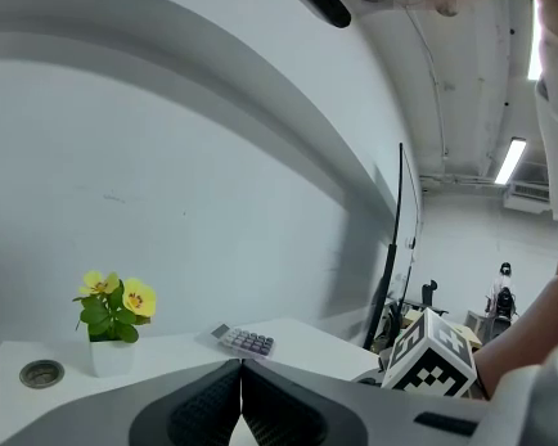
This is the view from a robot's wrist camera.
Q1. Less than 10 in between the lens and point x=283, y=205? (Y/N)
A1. N

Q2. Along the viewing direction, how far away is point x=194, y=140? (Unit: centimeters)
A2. 49.4 cm

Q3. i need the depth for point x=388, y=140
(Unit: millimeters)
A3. 1475 mm

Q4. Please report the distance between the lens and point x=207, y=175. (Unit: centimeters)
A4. 52.6 cm

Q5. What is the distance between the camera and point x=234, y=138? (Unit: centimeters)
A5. 59.4 cm

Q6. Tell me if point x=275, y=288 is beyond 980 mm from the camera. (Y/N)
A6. N

